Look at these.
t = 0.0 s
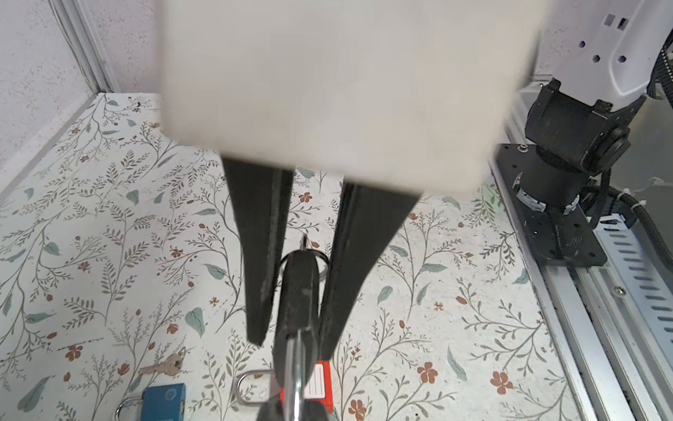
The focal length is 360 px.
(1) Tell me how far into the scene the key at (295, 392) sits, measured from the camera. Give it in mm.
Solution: 86 millimetres
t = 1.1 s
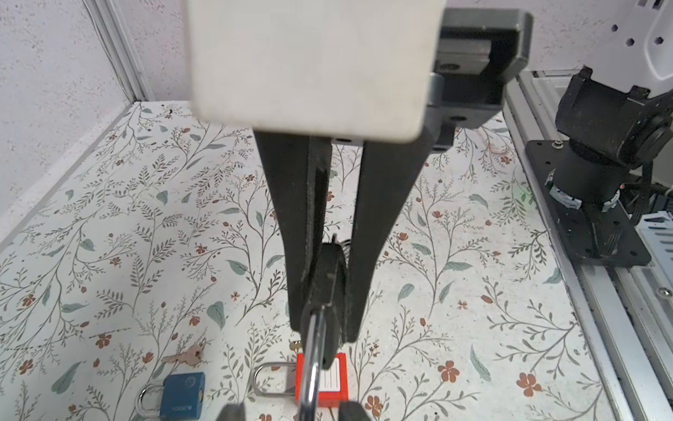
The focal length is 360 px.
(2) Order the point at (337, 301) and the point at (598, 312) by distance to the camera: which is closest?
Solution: the point at (337, 301)
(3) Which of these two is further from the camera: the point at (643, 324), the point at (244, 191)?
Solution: the point at (244, 191)
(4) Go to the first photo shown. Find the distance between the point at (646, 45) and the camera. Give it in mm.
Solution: 340 millimetres
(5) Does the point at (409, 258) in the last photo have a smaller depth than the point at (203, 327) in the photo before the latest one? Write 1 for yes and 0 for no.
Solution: 0
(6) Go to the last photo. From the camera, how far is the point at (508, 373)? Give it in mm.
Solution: 340 millimetres
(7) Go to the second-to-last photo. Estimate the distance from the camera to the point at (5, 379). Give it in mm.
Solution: 319 millimetres
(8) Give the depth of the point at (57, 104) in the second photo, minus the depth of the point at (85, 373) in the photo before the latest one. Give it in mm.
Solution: 267 millimetres
